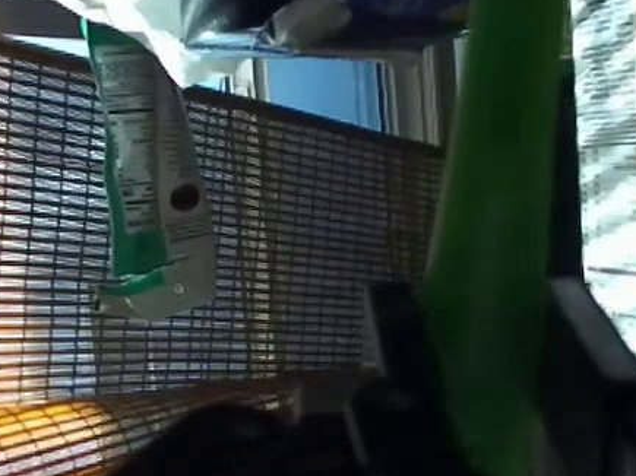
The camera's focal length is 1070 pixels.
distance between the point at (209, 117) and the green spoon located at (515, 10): 1.568 m
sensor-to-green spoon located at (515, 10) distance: 0.147 m
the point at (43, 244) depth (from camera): 1.437 m
